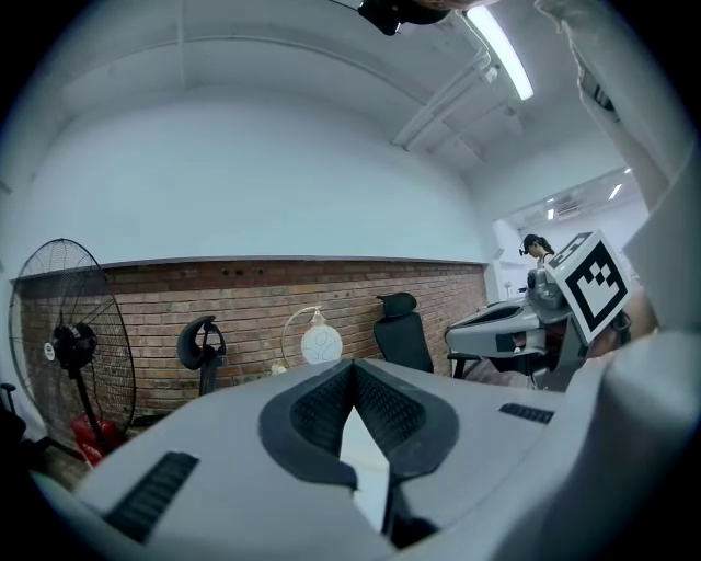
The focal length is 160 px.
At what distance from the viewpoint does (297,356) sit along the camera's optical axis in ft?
2.861

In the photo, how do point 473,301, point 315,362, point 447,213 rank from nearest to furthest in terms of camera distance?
point 315,362, point 447,213, point 473,301

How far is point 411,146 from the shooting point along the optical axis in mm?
1559

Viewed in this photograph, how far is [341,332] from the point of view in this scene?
1029mm

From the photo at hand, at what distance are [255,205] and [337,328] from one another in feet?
2.848

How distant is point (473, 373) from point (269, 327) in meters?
2.347

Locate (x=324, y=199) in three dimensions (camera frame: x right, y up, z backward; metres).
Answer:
(-0.189, 0.511, -0.977)

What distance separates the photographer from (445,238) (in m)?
1.607

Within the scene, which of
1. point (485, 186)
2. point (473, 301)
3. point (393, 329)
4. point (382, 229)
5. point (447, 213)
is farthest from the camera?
point (485, 186)

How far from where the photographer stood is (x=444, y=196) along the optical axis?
1815 millimetres

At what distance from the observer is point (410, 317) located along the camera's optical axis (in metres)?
1.151

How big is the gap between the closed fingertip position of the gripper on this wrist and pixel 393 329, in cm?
96.4

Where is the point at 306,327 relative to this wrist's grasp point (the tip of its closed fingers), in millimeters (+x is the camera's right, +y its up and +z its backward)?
(-293, -224, -821)

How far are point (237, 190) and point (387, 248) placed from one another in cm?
101.6

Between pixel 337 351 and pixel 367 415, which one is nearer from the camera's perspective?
pixel 367 415

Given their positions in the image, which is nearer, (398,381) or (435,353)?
(398,381)

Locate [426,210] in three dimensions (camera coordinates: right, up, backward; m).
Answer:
(0.731, 0.704, -1.521)

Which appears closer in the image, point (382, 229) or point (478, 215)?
point (382, 229)

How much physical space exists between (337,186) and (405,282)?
932mm

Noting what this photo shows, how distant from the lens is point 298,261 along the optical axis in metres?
0.973

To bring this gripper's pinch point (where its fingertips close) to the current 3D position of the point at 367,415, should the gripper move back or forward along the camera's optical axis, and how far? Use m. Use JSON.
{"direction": "back", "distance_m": 0.026}

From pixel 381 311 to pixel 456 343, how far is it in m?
1.078

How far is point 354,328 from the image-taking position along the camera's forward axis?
1.078 metres

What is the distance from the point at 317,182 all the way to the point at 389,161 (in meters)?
0.891

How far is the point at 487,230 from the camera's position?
2285 millimetres

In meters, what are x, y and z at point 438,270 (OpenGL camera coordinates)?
(0.911, 0.110, -1.669)

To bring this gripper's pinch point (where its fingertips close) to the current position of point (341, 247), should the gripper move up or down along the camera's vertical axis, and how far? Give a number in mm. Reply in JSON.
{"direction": "up", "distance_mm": 254}
